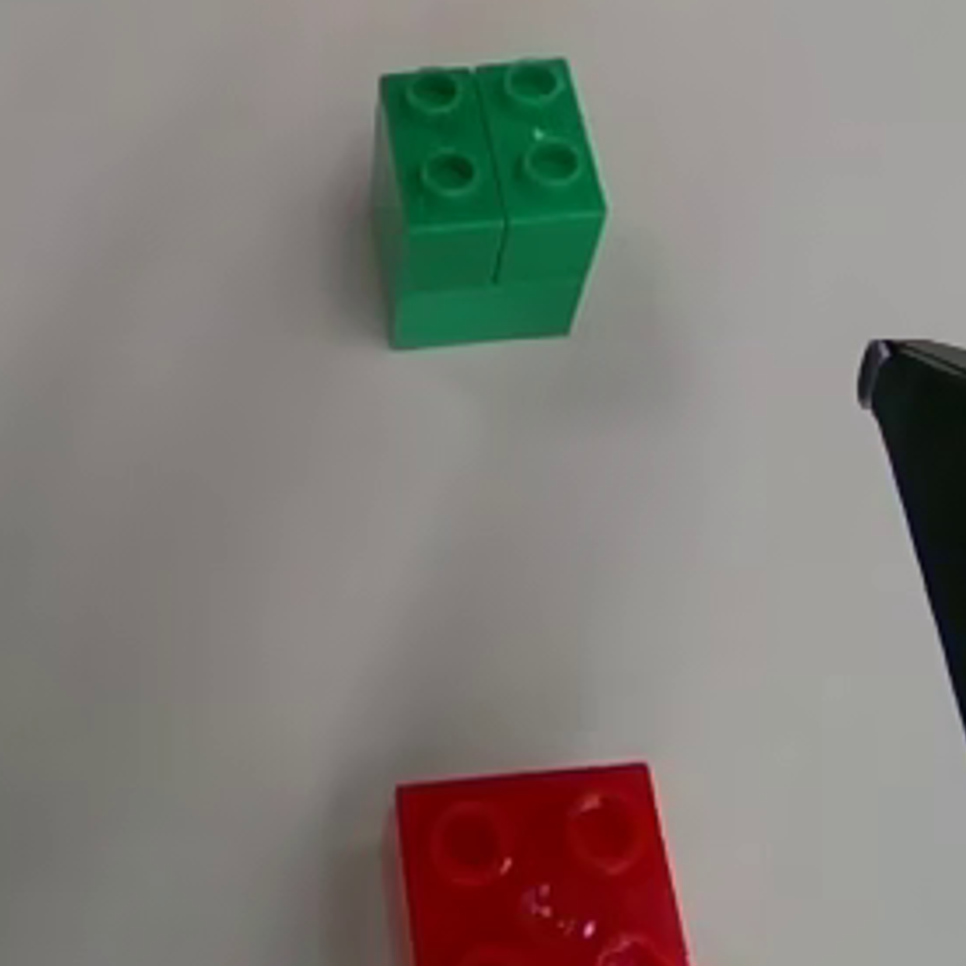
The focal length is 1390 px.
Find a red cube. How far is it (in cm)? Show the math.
Location: (547, 911)
Edge pixels: (404, 932), (676, 907)
Apparent size = √((676 − 404)² + (932 − 907)²) = 273 px
Real size ≈ 3.1 cm
Depth = focal length × real size / apparent size = 1390 × 3.1 / 273 = 15.8 cm
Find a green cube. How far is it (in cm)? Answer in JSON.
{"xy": [488, 197], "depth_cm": 20.5}
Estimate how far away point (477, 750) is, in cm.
19.7
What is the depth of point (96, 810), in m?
0.193
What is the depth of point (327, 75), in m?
0.267
